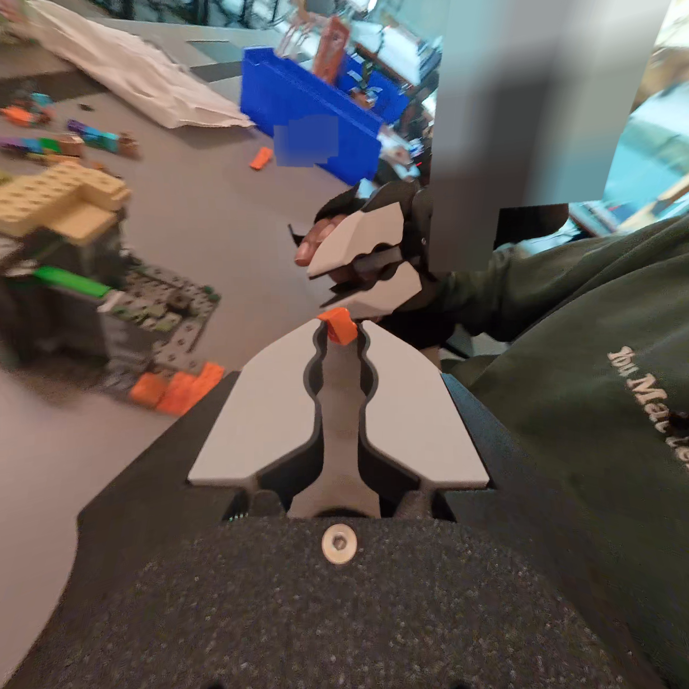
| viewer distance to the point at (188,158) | 0.41 metres. |
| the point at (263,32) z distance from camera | 1.12 metres. |
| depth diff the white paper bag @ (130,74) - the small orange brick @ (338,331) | 0.27 metres. |
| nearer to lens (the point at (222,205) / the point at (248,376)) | The point at (248,376). |
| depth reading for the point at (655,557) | 0.19 metres. |
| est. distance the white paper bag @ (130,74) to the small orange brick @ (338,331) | 0.56 metres. |
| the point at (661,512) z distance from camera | 0.19 metres. |
